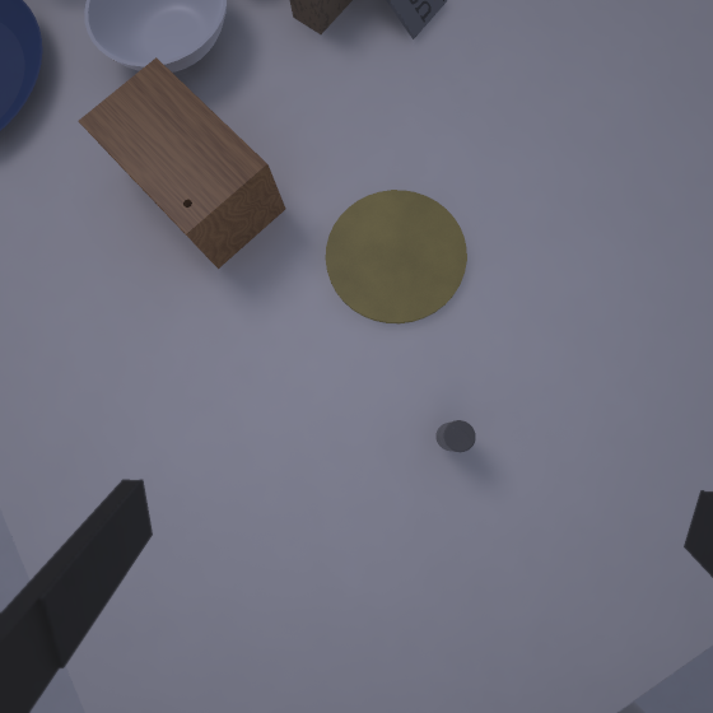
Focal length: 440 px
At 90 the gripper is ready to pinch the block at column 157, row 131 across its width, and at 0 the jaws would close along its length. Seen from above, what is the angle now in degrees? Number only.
45
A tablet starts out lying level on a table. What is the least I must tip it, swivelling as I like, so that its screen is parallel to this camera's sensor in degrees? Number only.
11
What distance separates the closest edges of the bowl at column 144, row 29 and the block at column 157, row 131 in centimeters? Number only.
1.9
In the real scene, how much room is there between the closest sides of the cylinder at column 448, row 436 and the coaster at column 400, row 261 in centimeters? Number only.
7.5
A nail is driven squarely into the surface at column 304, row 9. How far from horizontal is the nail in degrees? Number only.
0
